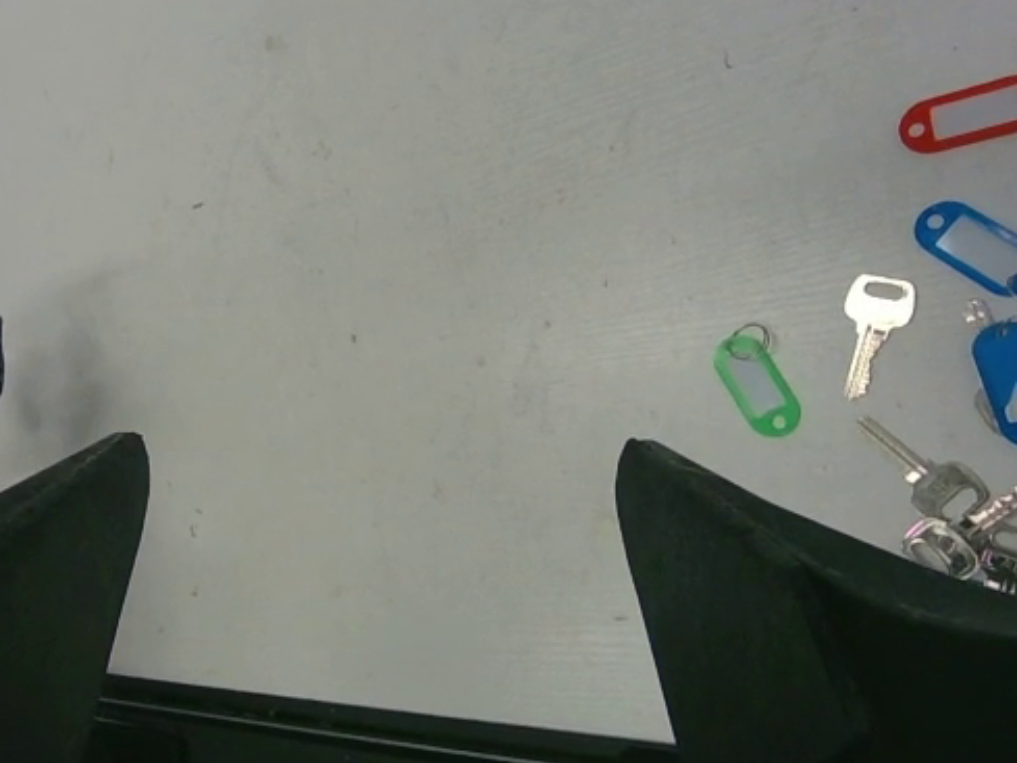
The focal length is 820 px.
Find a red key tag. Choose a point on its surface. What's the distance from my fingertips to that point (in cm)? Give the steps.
Where the fingertips would meet: pixel (380, 451), depth ~ 14.9 cm
Red key tag: pixel (991, 111), depth ~ 31.8 cm
Forward = object depth - fingertip depth = 31.8 - 14.9 = 16.9 cm
Right of the fingertips ~ 23.7 cm
Down from the fingertips ~ -11.2 cm
Total distance = sqrt(forward**2 + right**2 + down**2) = sqrt(16.9**2 + 23.7**2 + (-11.2)**2) = 31.2 cm
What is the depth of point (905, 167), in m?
0.335
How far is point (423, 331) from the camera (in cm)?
47.7
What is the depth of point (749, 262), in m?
0.370
